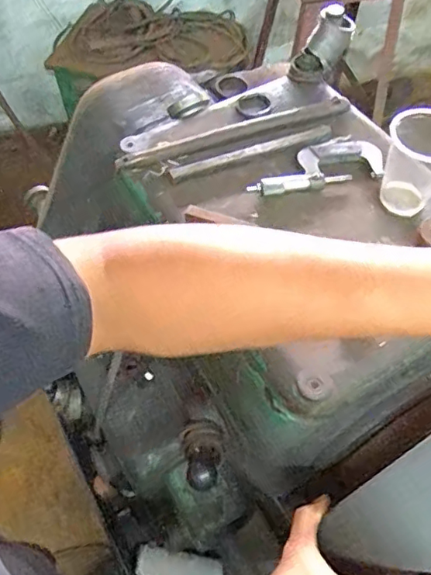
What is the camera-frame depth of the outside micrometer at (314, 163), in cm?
58.8
